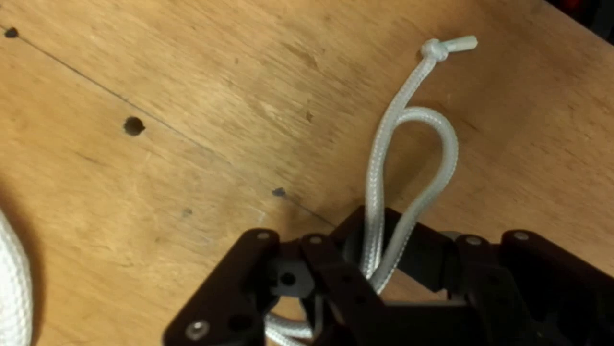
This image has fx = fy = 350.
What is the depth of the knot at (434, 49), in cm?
15.0
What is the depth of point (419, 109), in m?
0.161
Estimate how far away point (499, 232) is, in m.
0.179
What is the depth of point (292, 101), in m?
0.171
